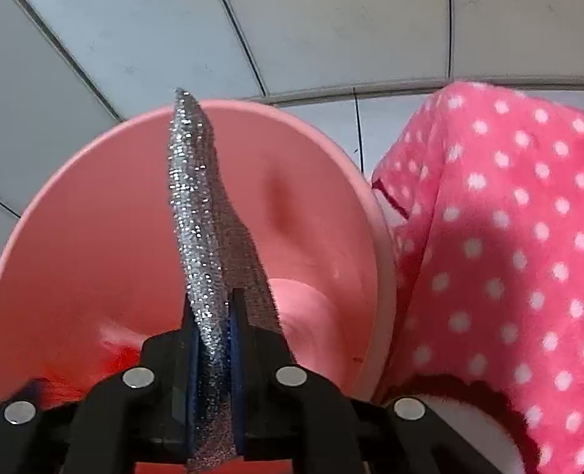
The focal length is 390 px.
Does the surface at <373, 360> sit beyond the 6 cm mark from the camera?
Yep.
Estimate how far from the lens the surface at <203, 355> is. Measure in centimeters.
9.8 cm.
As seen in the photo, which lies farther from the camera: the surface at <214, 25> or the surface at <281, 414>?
The surface at <214, 25>.
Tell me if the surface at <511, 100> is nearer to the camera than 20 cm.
Yep.
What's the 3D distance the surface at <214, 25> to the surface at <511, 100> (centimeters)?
61.5 cm.
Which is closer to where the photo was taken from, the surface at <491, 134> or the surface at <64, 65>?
The surface at <491, 134>.
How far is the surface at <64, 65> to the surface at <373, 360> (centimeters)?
82.8 cm.
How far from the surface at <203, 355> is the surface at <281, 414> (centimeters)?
3.2 cm.
